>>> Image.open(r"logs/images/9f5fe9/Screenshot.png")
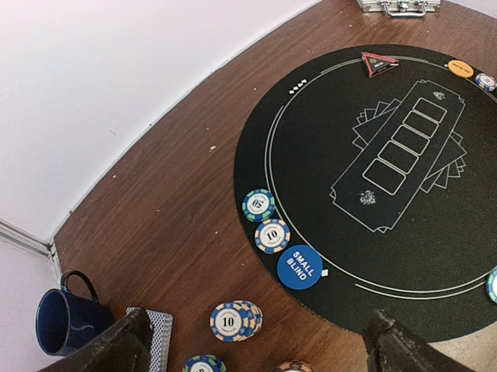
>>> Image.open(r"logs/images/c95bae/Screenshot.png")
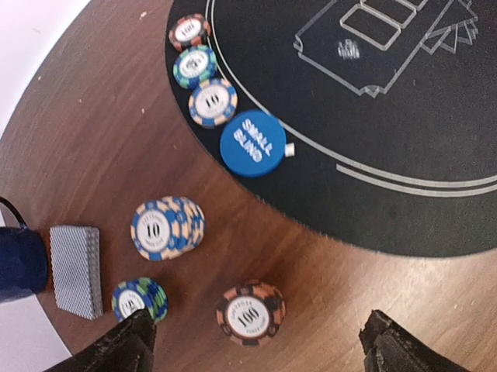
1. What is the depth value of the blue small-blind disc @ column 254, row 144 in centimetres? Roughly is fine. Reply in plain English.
Depth: 18 centimeters.
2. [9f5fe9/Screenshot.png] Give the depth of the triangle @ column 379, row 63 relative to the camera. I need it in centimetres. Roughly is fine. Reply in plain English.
It's 37 centimeters away.
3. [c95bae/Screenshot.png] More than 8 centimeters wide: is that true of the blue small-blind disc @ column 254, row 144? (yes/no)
No.
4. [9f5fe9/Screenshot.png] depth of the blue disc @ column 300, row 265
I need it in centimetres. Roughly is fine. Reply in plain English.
I'd say 27 centimeters.
